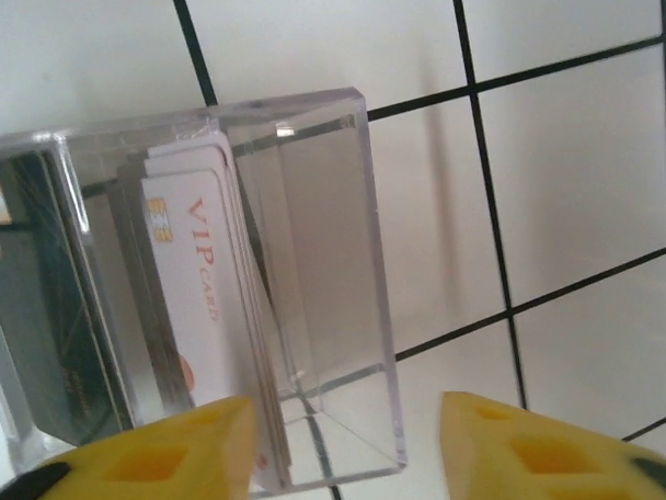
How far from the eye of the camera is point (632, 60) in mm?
191

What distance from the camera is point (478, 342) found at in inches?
7.71

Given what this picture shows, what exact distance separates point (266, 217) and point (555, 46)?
0.14 metres

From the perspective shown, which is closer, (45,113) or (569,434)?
(569,434)

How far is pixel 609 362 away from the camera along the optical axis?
0.722ft

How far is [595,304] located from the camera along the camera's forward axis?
21.0 centimetres

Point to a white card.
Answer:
(188, 273)

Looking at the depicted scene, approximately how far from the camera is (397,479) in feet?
0.65

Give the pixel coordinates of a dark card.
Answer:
[41, 296]

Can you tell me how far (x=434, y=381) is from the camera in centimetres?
19.3

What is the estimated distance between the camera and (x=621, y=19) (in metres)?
0.18

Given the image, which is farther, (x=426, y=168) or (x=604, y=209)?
(x=604, y=209)

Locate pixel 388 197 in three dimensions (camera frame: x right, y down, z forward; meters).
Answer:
(0.022, -0.021, 0.172)

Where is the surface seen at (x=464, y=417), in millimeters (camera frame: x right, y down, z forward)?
(23, 29, 75)

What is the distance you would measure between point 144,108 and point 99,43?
0.02 meters

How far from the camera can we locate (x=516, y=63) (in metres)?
0.18

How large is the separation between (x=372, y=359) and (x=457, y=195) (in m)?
0.08

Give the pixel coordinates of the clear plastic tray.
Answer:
(316, 207)

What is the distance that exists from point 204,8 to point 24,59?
0.187ft

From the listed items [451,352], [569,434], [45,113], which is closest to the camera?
[569,434]
